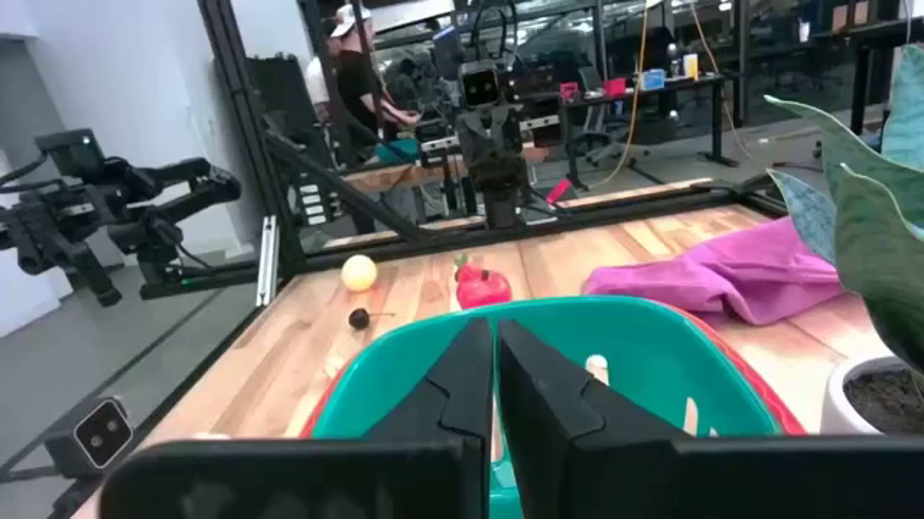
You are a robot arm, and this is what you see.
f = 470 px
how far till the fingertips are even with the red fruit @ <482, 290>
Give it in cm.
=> Around 34.8 centimeters.
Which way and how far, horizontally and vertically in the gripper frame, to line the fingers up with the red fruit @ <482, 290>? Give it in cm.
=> 1.3 centimeters to the right, 14.5 centimeters down.
